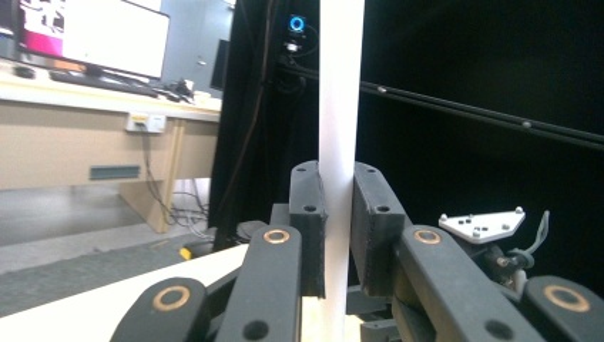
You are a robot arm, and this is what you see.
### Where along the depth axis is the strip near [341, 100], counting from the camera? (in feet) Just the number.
0.3

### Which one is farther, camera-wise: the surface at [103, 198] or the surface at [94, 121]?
surface at [103, 198]

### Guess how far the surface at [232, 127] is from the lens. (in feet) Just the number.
5.0

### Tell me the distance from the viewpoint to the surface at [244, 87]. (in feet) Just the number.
4.8

